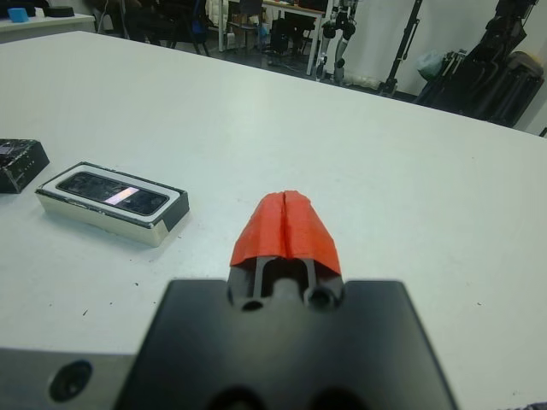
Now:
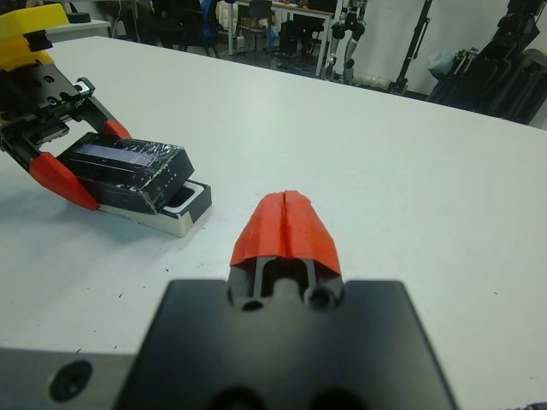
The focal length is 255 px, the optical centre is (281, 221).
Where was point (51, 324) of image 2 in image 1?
[11, 343]
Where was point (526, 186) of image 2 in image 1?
[510, 191]
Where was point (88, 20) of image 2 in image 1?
[71, 14]
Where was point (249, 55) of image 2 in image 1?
[240, 52]
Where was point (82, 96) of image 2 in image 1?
moved
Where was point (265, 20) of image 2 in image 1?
[256, 17]
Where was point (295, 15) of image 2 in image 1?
[286, 13]
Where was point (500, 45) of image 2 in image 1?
[488, 48]
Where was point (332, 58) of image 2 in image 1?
[323, 57]
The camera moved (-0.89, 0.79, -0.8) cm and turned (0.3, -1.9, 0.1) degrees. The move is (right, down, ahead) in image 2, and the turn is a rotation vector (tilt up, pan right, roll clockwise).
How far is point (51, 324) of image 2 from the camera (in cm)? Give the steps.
Match in image 1: (11, 343)
Lens distortion: too large to triangulate
Estimated depth ≈ 14.4 cm
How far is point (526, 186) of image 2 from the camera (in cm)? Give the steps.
Match in image 1: (510, 191)
Lens distortion: small
Without the rotation = (510, 191) rotated by (-0.3, 1.9, -0.1) degrees = (526, 191)
Shift in y = 191 − 186 = 5 px, too small to triangulate
Estimated depth ≈ 32.6 cm
